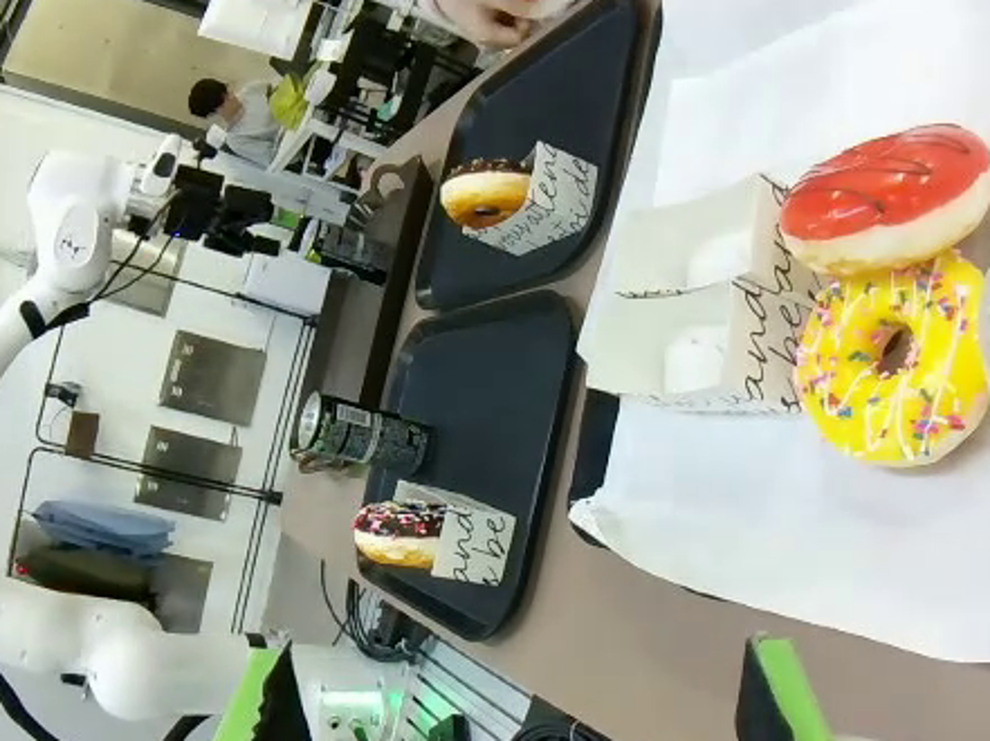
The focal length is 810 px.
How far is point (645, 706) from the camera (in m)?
0.419
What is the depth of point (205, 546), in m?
3.830
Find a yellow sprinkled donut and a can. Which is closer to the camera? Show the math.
Yellow sprinkled donut: pixel (890, 378), depth ≈ 28.6 cm
Can: pixel (337, 434), depth ≈ 69.6 cm
Comparison: 28.6 < 69.6
Closer: yellow sprinkled donut
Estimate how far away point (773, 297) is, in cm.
35.9
